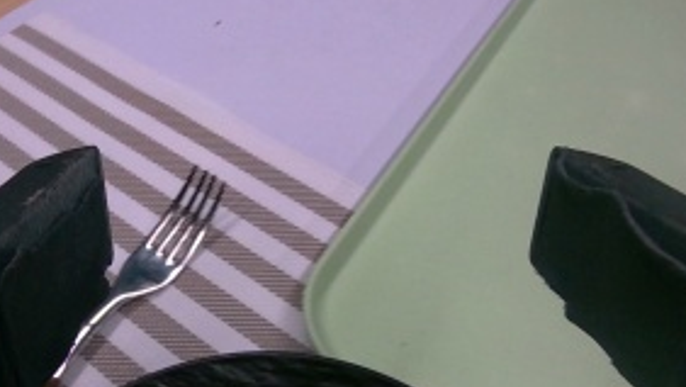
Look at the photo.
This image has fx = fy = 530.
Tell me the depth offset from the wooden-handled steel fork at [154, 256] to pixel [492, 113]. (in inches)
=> Around 2.8 in.
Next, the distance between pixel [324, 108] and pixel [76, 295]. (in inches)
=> Around 9.0 in.
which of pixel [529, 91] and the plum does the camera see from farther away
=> I can't find the plum in this picture.
